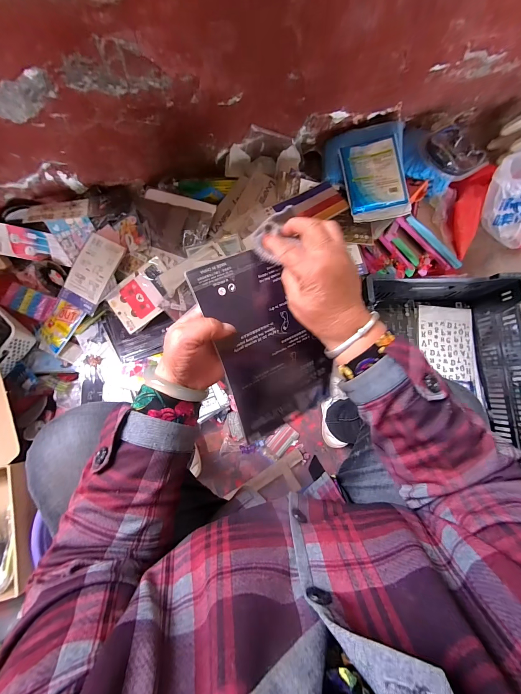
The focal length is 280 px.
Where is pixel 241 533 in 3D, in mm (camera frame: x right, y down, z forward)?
(-17, 175, 263)

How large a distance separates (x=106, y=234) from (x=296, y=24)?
2.019 feet

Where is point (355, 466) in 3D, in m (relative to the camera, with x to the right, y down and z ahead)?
(0.143, 0.180, 0.421)

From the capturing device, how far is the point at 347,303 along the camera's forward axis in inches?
10.73

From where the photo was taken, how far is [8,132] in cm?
56.3

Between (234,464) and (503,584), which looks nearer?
(503,584)

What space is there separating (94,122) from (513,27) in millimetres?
1020

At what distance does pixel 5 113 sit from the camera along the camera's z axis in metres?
0.526

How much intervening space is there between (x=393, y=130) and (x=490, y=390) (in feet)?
2.524

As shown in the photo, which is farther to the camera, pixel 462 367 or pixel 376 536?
pixel 462 367

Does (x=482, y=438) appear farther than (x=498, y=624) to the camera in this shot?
Yes

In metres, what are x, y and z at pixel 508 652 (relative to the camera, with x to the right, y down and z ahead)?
(0.139, 0.171, 0.157)

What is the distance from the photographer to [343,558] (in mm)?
233

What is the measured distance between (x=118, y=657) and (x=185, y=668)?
0.042 meters

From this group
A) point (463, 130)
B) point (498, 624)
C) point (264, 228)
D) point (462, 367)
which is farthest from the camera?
point (463, 130)

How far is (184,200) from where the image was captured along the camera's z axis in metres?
0.716

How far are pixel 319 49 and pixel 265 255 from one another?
618mm

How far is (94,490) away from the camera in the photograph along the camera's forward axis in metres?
0.279

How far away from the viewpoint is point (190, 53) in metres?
0.522

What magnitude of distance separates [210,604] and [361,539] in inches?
5.35

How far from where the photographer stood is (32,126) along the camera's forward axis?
566mm

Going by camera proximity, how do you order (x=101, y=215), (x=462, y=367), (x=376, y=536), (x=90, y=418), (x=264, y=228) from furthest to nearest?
(x=462, y=367)
(x=101, y=215)
(x=90, y=418)
(x=264, y=228)
(x=376, y=536)

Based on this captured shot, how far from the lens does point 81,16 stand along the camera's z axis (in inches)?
17.19
